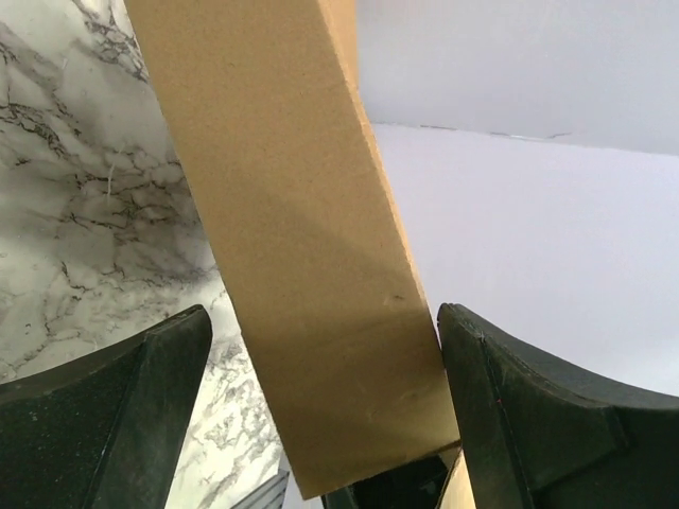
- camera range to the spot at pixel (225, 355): 45.8 cm
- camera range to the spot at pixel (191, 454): 42.3 cm
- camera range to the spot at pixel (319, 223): 13.4 cm
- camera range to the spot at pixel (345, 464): 13.7 cm
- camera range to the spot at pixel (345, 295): 13.5 cm
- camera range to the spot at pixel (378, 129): 92.6 cm
